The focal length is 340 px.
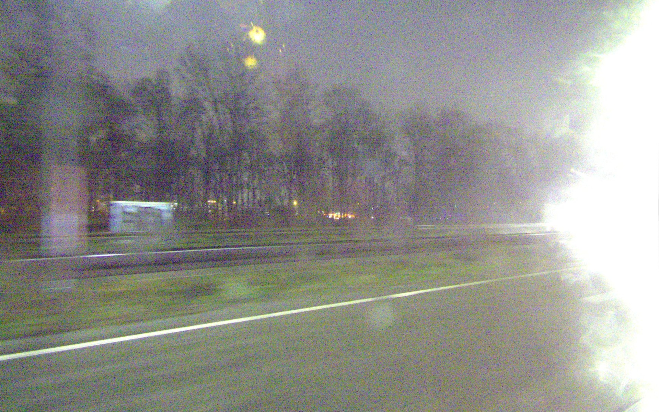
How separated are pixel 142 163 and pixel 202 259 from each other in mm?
26275

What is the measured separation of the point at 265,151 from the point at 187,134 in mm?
7680

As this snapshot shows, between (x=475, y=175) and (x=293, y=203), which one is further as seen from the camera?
(x=475, y=175)

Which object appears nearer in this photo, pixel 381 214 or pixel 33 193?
pixel 33 193

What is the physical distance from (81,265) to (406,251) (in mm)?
6479

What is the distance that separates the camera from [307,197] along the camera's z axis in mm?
22861

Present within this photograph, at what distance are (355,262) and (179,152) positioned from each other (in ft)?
79.3

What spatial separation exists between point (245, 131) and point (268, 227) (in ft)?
32.6

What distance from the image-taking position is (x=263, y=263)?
6653mm

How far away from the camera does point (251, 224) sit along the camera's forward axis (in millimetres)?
20481

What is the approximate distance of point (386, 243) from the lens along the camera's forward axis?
7634 millimetres

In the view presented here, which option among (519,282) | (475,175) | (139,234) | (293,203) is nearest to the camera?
(519,282)

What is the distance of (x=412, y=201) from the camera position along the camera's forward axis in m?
31.7

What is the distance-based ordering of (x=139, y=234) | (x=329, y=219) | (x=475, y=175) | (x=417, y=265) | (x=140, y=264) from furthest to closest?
(x=475, y=175) > (x=329, y=219) > (x=139, y=234) > (x=417, y=265) > (x=140, y=264)

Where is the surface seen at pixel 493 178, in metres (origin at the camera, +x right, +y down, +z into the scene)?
(14.92, -2.72, 31.34)

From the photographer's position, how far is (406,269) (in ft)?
24.8

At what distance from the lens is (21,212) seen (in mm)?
15237

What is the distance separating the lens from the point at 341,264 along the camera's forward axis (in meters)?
7.65

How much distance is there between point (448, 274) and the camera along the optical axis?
23.9 ft

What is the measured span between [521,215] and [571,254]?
87.9 ft

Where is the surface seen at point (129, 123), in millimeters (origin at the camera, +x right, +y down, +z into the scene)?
(-16606, -6691, 27736)

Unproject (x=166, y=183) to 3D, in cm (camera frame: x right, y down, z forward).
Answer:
(-1417, -202, 2892)

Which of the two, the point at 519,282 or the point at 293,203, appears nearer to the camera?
the point at 519,282
